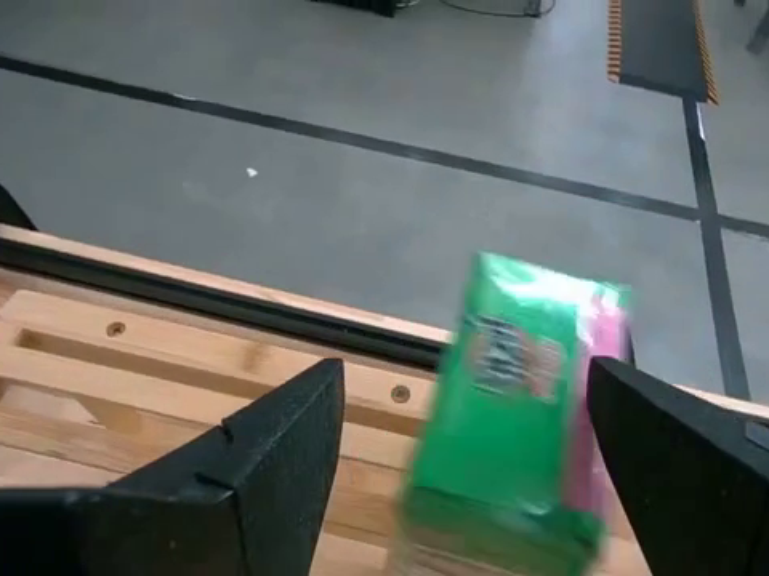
How much must you move, and which ways, to put your fingers on the green cereal box near x=489, y=519?
0.2cm to the right; 2.0cm down; 1.9cm back
